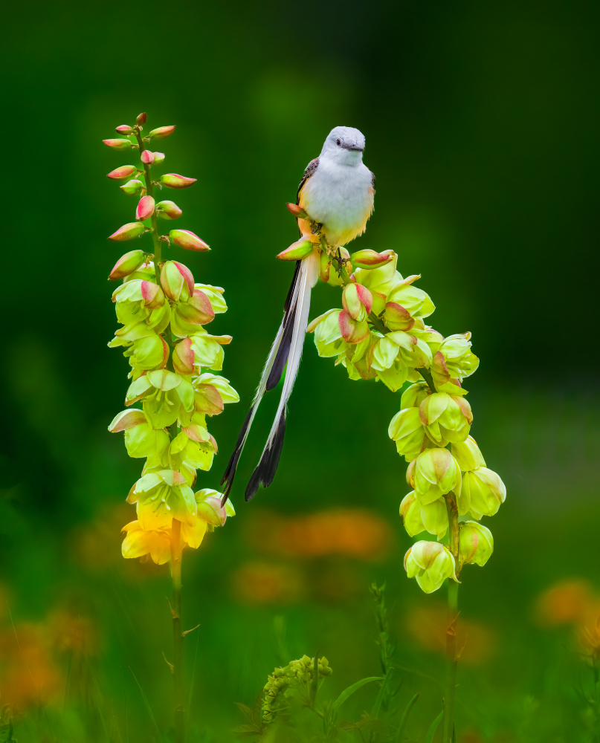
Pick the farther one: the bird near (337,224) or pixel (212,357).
the bird near (337,224)
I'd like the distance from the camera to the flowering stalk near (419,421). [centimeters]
92.8 cm
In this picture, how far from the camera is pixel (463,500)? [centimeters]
93.9 cm
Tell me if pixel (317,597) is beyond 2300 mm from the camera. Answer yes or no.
no
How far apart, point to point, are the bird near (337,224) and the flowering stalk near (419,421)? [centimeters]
28.5 cm
